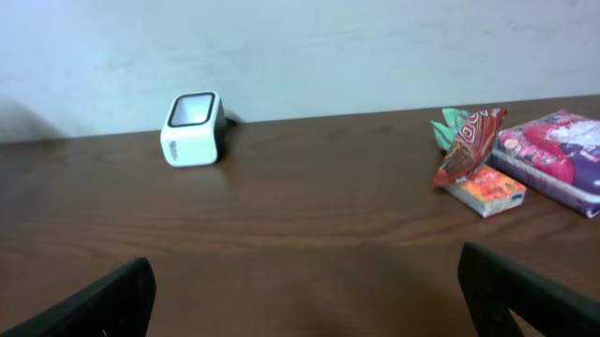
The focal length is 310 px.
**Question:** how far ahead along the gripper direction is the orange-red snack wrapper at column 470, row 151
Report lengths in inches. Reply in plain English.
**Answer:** Along where the gripper points, the separation between its tips and the orange-red snack wrapper at column 470, row 151 is 10.2in.

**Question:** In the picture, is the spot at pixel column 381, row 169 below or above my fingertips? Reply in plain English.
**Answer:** The spot at pixel column 381, row 169 appears above the fingertips in the picture.

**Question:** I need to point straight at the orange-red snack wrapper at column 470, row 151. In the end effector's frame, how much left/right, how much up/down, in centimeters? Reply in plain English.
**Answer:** In the gripper's own frame, pointing the fingers straight at the orange-red snack wrapper at column 470, row 151 calls for a shift of 20.1cm right and 5.9cm down.

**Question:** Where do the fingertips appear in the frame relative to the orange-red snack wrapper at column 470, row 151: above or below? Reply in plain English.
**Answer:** In the frame, the fingertips are below the orange-red snack wrapper at column 470, row 151.

